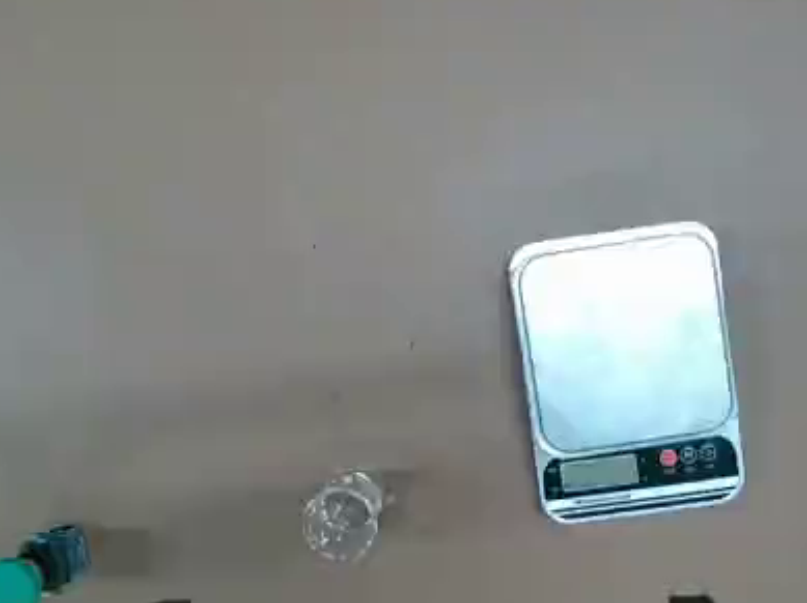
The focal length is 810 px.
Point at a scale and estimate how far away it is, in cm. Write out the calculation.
Location: (621, 307)
Opposite edges: (609, 232), (647, 513)
Size in pixels = √((647 − 609)² + (513 − 232)²) = 284 px
Physical size ≈ 20.7 cm
Distance from the camera = focal length × physical size ÷ size in pixels = 810 × 20.7 ÷ 284 = 59.0 cm
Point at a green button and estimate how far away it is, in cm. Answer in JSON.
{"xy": [13, 581], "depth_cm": 52.8}
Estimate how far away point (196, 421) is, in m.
0.60
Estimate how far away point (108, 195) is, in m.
0.59
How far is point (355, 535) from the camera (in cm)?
60.0
